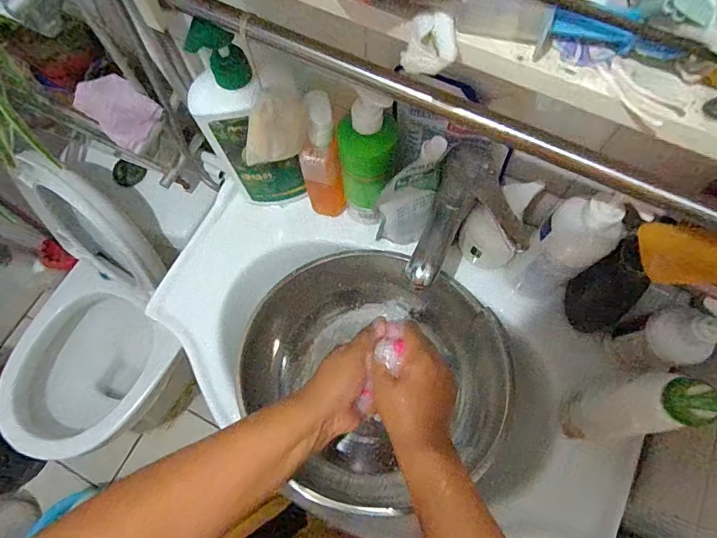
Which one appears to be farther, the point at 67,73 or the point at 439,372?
the point at 67,73

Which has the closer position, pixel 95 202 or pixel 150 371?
pixel 95 202

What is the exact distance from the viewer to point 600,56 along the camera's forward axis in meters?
0.23

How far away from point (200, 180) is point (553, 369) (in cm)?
70.0

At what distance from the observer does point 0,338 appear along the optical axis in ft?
4.56

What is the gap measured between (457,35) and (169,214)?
2.455ft

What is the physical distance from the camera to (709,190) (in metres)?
0.36

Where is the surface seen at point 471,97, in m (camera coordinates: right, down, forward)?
(0.109, -0.166, 0.425)

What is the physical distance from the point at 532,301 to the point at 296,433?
0.34 metres

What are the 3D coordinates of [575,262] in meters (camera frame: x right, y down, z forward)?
(0.213, -0.006, 0.429)

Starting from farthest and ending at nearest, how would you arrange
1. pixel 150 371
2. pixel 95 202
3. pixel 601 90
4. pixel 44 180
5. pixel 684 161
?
pixel 150 371
pixel 95 202
pixel 44 180
pixel 684 161
pixel 601 90

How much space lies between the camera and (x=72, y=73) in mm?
650

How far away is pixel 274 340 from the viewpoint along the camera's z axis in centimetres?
53.2

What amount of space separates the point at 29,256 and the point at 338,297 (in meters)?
1.22

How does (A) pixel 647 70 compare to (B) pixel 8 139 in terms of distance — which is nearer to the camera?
(A) pixel 647 70

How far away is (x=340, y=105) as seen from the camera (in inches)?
17.85

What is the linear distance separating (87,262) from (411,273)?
36.61 inches

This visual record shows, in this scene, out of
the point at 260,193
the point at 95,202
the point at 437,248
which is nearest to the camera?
the point at 437,248

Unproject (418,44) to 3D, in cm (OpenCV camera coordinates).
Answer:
(3.3, -12.1, 23.8)

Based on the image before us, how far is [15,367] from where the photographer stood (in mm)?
1030

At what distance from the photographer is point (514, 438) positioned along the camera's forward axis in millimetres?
528

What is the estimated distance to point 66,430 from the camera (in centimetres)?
107.6

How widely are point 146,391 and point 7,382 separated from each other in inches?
13.07
